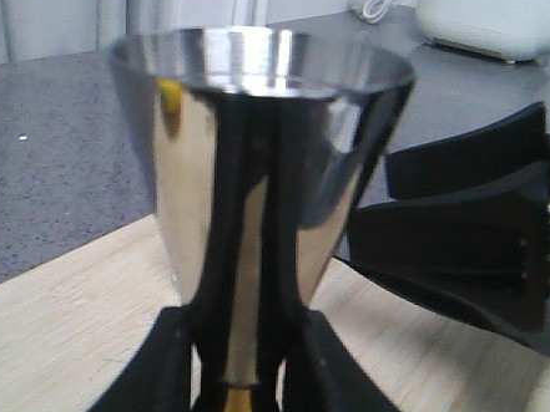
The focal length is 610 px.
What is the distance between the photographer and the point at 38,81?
55.9 centimetres

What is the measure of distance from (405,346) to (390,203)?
0.069m

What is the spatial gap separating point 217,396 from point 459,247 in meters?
0.142

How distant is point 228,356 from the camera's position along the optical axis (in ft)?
0.327

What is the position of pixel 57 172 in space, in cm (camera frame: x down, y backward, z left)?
(-2.2, -40.4, 14.5)

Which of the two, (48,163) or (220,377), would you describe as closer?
(220,377)

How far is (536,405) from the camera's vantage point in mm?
249

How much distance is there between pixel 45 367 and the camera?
0.226 meters

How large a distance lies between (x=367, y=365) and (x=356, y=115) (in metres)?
0.197

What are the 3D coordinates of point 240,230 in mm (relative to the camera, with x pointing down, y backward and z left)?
(3, -82, 5)

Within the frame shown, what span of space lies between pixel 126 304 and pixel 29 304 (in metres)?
0.040

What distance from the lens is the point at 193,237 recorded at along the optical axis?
0.086 m

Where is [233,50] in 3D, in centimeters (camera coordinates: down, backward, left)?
(-2.9, -11.1, 0.8)

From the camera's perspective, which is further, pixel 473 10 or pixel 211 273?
pixel 473 10

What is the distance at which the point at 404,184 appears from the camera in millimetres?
296

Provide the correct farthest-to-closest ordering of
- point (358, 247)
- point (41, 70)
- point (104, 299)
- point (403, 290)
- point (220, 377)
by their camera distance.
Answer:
1. point (41, 70)
2. point (403, 290)
3. point (104, 299)
4. point (358, 247)
5. point (220, 377)

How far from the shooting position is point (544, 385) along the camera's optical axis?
260 millimetres

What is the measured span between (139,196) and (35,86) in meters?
0.226

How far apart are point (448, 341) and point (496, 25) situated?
709mm

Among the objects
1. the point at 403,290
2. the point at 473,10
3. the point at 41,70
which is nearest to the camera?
the point at 403,290

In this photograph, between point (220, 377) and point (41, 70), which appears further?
point (41, 70)

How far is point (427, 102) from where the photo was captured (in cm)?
67.6

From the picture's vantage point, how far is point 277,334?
0.098m
